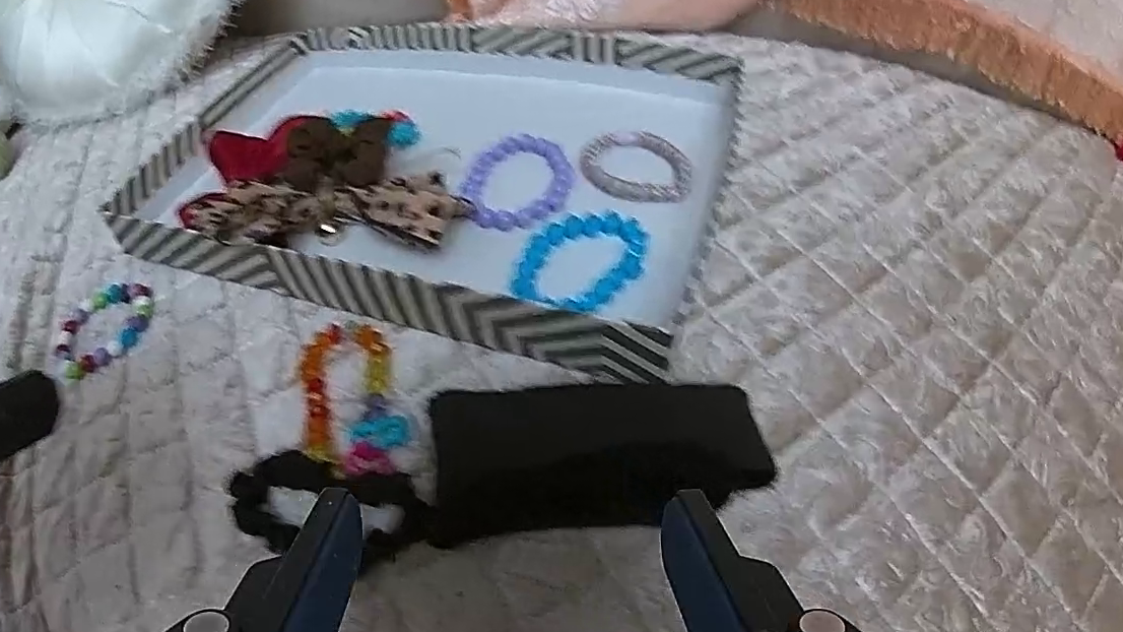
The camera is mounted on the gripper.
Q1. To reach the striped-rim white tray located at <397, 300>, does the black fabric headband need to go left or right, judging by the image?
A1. left

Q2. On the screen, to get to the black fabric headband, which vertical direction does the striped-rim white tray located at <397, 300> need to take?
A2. down

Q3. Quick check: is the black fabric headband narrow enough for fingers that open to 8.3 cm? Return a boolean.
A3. true

